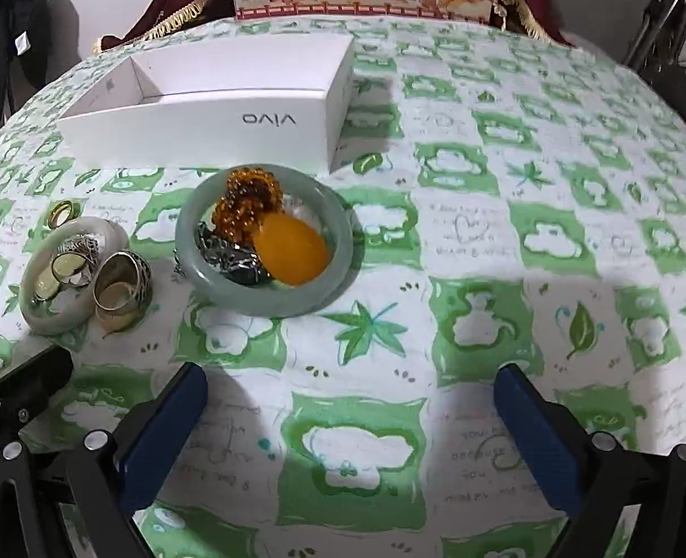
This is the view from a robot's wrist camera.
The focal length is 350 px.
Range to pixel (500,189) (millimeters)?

~166mm.

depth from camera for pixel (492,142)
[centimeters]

~19.1cm.

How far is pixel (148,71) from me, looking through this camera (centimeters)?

~21.4cm.

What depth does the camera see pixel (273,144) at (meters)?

~0.160m.

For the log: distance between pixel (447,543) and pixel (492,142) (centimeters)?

~20.9cm.

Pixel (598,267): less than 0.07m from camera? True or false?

False.

